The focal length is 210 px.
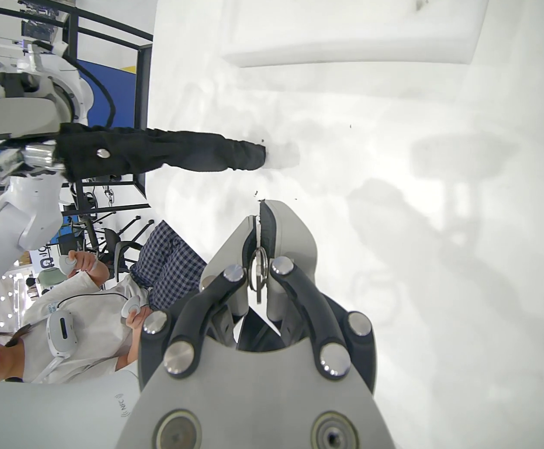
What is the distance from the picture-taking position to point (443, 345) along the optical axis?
209 millimetres

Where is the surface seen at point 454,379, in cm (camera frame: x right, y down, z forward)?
(19.1, 16.2, 20.6)

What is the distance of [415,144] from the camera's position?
0.650 ft

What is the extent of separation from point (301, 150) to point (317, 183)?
0.169ft

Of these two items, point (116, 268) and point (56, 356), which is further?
point (116, 268)

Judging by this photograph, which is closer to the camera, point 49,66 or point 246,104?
point 49,66

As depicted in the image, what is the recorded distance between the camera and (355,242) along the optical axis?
0.834 feet

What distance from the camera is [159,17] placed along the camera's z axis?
0.453m

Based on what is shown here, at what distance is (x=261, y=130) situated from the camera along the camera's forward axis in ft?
1.039

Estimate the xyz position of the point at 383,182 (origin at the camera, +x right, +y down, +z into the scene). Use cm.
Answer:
(11.9, -4.5, 22.3)

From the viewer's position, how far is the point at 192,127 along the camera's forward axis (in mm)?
438

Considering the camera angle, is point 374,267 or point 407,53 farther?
point 374,267

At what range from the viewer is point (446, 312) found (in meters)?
0.204

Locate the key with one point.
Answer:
[257, 271]

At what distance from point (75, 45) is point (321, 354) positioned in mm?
1108

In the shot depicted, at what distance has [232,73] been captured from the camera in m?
0.335

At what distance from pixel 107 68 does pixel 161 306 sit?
1.878 meters

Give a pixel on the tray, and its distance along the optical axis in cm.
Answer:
[351,30], 18.2 cm

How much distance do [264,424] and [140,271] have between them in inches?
40.05
